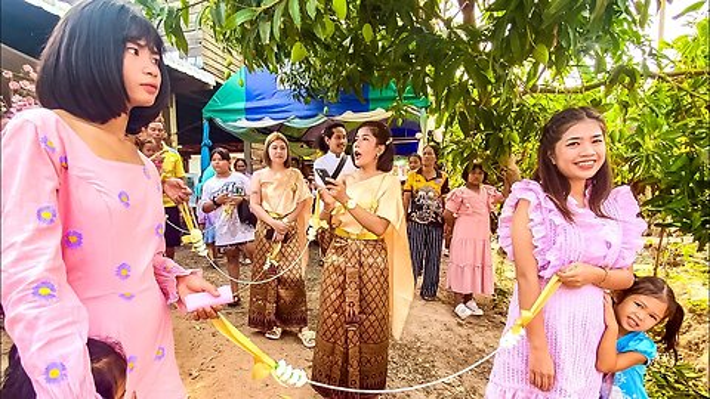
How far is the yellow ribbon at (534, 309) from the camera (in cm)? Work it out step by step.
Edges: (559, 278), (511, 333)
Real size ≈ 22.3 cm
Size in the image = √((559 − 511)² + (333 − 278)²) = 73 px
Focal length ≈ 450 px
Distance = focal length × real size ÷ size in the image = 450 × 22.3 ÷ 73 = 137.5 cm
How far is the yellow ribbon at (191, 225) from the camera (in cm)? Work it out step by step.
Edges: (182, 202), (199, 255)
Real size ≈ 18.8 cm
Size in the image = √((199 − 182)² + (255 − 202)²) = 56 px
Distance = focal length × real size ÷ size in the image = 450 × 18.8 ÷ 56 = 151.1 cm
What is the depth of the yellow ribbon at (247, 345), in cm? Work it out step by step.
Edges: (219, 314), (268, 375)
Real size ≈ 20.2 cm
Size in the image = √((268 − 219)² + (375 − 314)²) = 78 px
Distance = focal length × real size ÷ size in the image = 450 × 20.2 ÷ 78 = 116.5 cm
